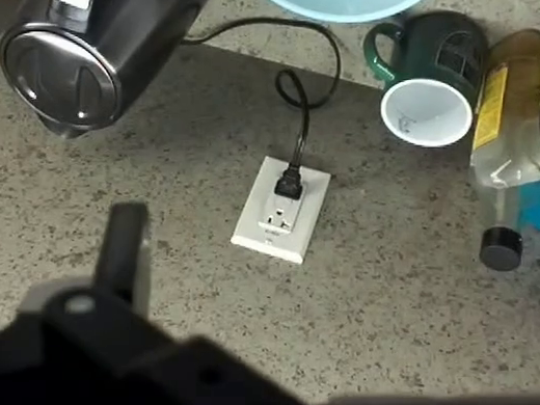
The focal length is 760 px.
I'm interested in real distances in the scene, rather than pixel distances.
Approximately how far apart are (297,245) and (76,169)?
234 millimetres

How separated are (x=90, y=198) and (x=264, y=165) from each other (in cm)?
17.8

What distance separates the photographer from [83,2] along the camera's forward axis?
622 mm

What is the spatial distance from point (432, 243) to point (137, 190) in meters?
0.289

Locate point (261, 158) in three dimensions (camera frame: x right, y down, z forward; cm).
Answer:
(-1.0, -4.6, 78.7)

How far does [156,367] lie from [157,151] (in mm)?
697

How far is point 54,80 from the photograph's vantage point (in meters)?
0.666

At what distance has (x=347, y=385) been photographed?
641 millimetres

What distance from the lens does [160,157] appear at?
775mm

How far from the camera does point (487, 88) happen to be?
760mm

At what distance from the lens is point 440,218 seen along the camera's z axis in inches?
30.00

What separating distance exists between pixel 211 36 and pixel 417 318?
0.391 m

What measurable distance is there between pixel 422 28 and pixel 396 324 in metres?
0.298

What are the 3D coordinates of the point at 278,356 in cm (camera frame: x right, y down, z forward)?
(0.6, 12.9, 65.0)

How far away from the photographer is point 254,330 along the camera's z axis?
66.3 cm

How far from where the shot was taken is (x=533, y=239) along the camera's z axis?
756 millimetres

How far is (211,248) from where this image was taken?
710mm

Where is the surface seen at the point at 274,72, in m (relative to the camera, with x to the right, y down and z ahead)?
(0.004, -0.150, 0.871)
